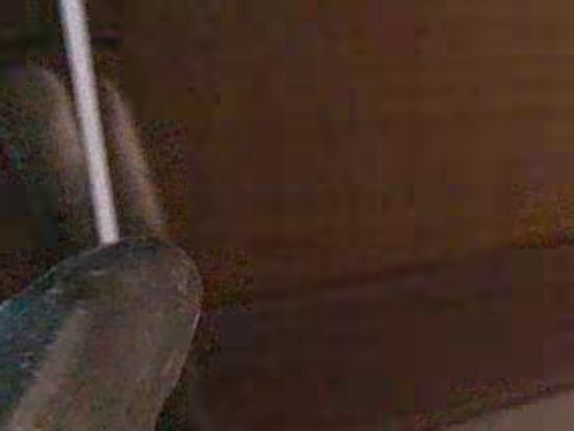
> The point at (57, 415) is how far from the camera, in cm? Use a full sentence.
The point at (57, 415) lies at roughly 6.7 cm from the camera.
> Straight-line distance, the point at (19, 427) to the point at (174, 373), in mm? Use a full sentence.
The vector from the point at (19, 427) to the point at (174, 373) has a length of 33 mm.
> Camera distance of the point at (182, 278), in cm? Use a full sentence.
In camera coordinates, the point at (182, 278) has a depth of 9.9 cm.
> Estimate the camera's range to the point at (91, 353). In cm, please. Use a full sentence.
In this image, the depth of the point at (91, 353) is roughly 7.5 cm.
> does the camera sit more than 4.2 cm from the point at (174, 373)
yes
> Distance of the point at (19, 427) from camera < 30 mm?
no
